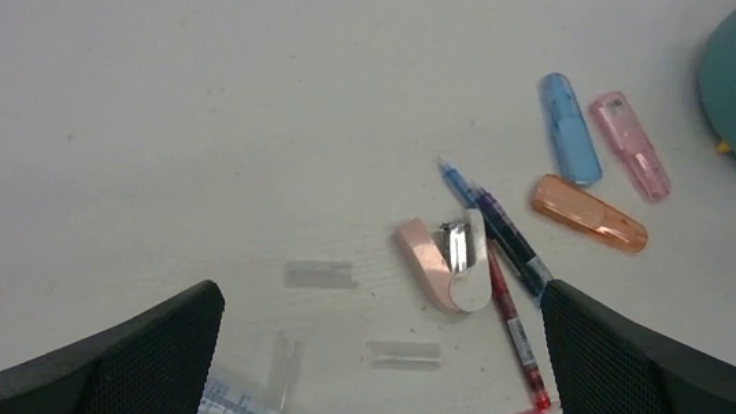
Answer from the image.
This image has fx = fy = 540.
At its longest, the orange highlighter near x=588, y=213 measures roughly 9 cm.
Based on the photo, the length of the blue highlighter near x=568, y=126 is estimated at 9 cm.
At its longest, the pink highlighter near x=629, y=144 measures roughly 8 cm.
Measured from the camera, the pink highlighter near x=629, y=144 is 38 cm away.
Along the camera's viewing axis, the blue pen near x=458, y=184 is 35 cm out.
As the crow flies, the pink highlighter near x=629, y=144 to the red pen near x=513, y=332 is 16 cm.
